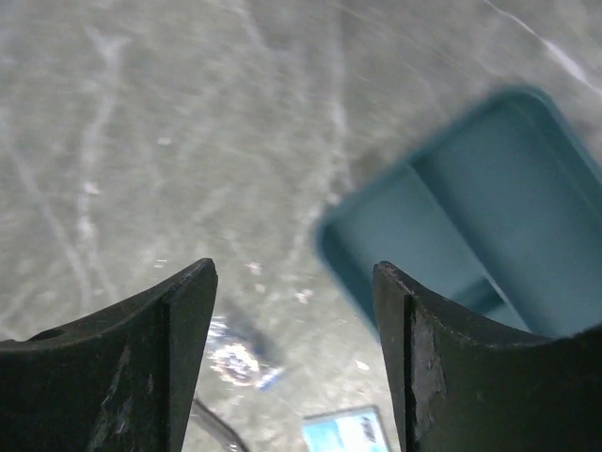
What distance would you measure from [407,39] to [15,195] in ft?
1.092

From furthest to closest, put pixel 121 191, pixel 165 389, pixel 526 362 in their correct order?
pixel 121 191 > pixel 165 389 > pixel 526 362

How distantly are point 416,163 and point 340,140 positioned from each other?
5.1 cm

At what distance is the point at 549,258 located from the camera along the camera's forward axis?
22.2cm

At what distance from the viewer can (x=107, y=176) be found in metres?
0.288

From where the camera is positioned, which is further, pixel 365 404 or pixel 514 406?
pixel 365 404

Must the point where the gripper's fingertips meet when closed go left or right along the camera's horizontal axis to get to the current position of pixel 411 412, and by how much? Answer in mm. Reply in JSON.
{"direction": "right", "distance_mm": 30}

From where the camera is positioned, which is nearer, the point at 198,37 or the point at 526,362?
the point at 526,362

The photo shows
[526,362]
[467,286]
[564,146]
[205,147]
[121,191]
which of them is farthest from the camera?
[121,191]

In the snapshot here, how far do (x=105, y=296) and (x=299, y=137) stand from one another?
8.26 inches

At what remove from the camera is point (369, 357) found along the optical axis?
0.267m

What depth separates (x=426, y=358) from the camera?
0.083 metres

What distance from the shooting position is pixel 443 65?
22.5cm

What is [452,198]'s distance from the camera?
0.230m

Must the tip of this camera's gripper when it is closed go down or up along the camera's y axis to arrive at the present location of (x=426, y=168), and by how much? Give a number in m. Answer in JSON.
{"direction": "up", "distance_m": 0.052}

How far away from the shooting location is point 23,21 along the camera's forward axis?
28.0 cm

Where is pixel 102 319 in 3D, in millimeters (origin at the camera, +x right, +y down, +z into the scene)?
(-49, 23, 87)

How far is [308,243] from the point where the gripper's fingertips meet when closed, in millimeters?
113

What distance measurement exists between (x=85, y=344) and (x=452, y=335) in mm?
70

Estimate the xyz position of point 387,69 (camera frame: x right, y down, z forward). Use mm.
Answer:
(50, -97, 232)

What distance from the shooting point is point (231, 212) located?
0.271 meters

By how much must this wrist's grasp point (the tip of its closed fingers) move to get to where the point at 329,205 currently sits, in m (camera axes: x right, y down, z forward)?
(0.018, -0.029, 0.105)

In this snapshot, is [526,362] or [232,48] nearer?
[526,362]

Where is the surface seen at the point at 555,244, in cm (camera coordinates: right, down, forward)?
(14.9, 1.3, 22.1)

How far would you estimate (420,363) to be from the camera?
0.286ft

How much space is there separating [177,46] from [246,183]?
0.352 ft

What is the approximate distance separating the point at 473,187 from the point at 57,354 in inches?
8.77
